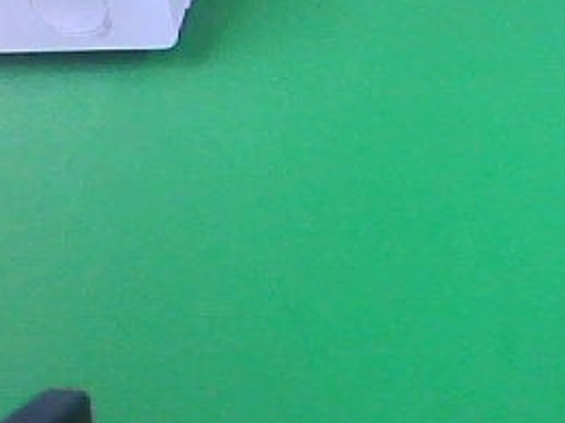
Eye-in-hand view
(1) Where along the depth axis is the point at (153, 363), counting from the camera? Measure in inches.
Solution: Roughly 16.9 inches from the viewpoint.
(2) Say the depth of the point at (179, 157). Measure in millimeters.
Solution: Its depth is about 502 millimeters.
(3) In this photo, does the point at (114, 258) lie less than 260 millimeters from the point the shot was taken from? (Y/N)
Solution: N.
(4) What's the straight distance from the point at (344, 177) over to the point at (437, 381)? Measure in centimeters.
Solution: The distance is about 11.4 centimeters.
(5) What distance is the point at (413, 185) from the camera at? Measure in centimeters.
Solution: It's 47.5 centimeters away.
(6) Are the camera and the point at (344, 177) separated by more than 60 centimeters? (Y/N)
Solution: N.
